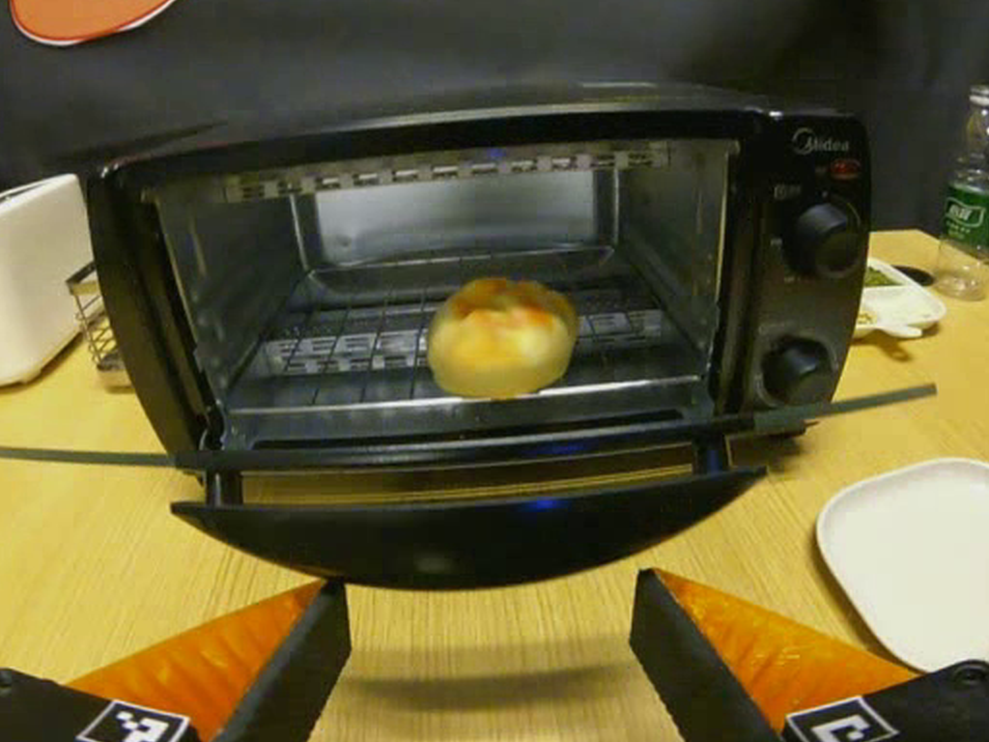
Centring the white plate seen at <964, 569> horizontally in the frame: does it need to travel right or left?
left
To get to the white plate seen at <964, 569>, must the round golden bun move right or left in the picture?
right
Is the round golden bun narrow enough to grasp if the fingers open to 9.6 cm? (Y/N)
Y
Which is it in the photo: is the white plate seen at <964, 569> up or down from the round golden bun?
down
